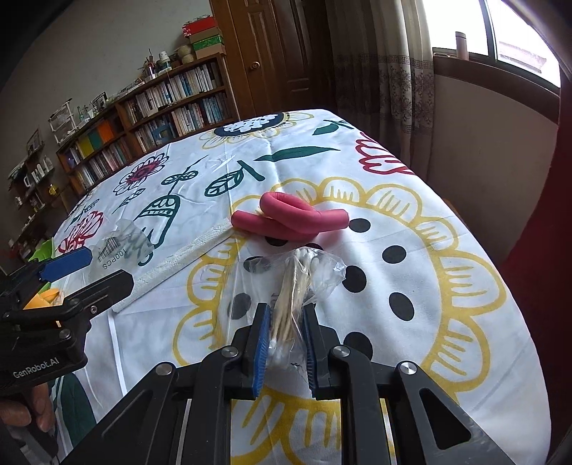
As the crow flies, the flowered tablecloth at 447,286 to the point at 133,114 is 187.9 centimeters.
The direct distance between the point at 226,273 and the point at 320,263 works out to 7.3 centimeters.
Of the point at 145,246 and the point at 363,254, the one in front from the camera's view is the point at 363,254.
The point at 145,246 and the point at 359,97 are 152.2 centimeters apart.
